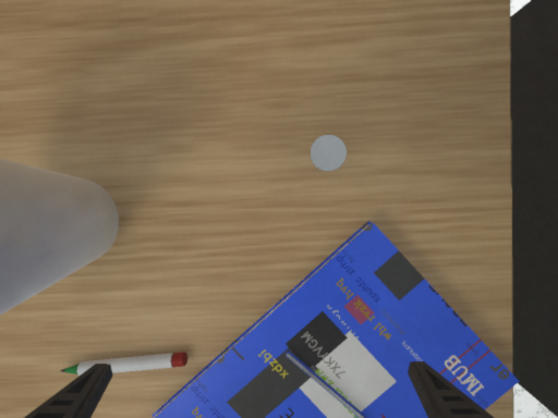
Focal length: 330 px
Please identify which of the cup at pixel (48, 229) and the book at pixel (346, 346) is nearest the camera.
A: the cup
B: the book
A
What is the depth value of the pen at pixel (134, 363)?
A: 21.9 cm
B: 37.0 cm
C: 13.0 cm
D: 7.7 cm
A
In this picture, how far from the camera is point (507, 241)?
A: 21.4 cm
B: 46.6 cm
A
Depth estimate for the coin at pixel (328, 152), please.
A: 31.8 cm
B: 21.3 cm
B
